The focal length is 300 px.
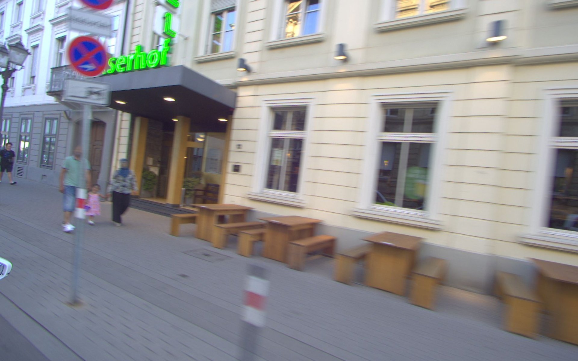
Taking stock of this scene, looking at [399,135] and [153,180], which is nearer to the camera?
[399,135]

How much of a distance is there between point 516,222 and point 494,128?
1627 mm

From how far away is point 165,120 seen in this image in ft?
38.2

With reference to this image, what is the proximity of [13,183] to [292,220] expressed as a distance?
13924 millimetres

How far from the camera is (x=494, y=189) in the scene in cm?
522

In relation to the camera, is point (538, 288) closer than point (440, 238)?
Yes

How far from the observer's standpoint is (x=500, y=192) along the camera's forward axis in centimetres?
528

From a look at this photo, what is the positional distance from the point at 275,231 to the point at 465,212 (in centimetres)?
354

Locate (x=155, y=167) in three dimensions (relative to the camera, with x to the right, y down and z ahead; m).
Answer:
(-5.57, -0.86, 12.27)

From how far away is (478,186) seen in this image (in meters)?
5.33

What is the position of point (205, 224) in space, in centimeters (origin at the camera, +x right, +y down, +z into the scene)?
(-194, 79, 682)

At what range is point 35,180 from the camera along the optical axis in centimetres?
1514

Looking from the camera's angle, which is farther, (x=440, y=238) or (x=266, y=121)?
(x=266, y=121)

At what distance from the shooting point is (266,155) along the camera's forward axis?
7956 millimetres

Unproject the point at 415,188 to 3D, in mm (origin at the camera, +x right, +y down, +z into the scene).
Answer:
(2551, -6, 6050)

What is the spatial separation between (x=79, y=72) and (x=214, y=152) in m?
7.87

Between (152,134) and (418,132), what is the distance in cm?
1018

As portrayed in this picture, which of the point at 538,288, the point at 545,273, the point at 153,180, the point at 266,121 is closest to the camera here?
the point at 545,273

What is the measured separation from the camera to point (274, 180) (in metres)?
8.05

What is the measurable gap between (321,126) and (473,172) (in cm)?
323

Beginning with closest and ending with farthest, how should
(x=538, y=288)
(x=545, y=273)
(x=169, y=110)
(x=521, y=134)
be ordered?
(x=545, y=273), (x=538, y=288), (x=521, y=134), (x=169, y=110)

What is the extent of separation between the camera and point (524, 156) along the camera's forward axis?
5.14 metres

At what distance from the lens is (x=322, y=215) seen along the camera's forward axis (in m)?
6.83
